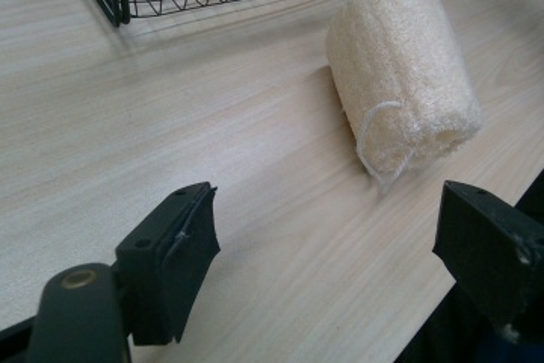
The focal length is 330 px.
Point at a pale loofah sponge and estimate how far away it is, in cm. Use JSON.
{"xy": [407, 96], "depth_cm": 14.2}
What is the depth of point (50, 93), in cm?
14.0
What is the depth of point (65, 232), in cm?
12.3
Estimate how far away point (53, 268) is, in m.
0.118
